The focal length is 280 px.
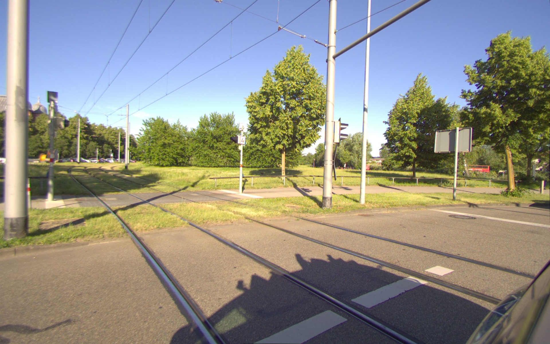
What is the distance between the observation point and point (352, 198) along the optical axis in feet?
40.9

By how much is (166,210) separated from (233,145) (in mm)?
40396

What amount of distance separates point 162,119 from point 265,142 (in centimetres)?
3526

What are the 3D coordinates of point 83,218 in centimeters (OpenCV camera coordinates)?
(-474, 120, 717)

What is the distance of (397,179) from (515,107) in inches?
380

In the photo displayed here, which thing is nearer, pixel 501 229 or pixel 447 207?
pixel 501 229

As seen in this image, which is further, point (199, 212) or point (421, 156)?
point (421, 156)

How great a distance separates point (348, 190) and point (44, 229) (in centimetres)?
1431

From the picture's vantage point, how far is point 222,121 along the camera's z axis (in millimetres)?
49119

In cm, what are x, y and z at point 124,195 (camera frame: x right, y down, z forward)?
(-642, 113, 1241)

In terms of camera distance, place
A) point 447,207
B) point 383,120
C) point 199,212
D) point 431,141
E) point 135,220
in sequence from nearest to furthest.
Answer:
point 135,220 < point 199,212 < point 447,207 < point 431,141 < point 383,120

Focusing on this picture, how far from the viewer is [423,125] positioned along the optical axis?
76.1 ft

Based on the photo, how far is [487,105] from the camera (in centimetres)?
1637

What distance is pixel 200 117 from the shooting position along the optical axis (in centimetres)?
5105

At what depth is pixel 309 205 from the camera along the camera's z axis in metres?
10.7

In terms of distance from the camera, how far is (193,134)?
1946 inches

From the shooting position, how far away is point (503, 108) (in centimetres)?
1506

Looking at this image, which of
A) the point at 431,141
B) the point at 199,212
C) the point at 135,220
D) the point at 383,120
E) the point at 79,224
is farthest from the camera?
the point at 383,120

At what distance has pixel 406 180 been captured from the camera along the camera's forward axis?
81.1ft

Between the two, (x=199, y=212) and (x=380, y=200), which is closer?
(x=199, y=212)

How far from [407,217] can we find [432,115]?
54.6 ft

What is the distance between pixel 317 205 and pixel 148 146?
4438 cm

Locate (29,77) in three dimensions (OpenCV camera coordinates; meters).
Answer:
(-4.44, -1.61, 5.22)
